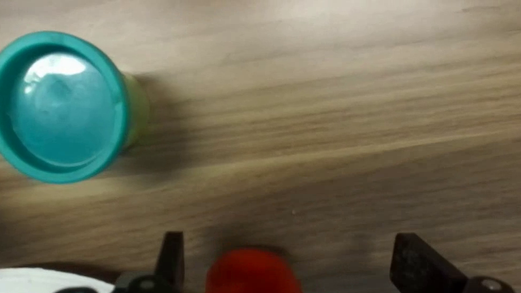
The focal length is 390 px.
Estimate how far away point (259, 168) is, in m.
0.18
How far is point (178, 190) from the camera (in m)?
0.19
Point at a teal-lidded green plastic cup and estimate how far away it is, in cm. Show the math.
Location: (66, 108)
Edge pixels: (2, 50), (112, 161)
Size in pixels = √((112 − 2)² + (161 − 50)²) = 156 px
Real size ≈ 5.0 cm
Depth = focal length × real size ÷ size in pixels = 390 × 5.0 ÷ 156 = 12.5 cm
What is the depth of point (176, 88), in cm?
18.0
